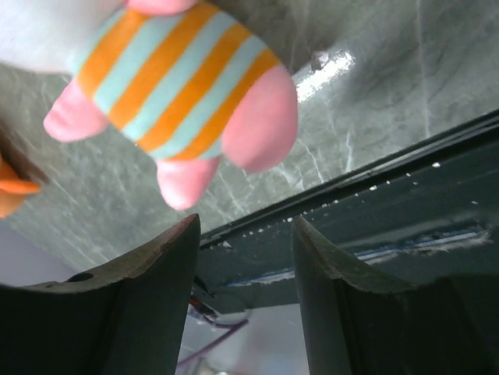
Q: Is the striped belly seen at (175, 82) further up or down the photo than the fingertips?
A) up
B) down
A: A
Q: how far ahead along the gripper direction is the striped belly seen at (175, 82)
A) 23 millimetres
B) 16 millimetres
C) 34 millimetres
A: C
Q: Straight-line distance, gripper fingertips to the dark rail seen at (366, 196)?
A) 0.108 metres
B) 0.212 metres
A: A
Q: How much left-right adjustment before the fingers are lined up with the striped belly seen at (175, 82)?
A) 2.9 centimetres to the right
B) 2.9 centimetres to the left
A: B
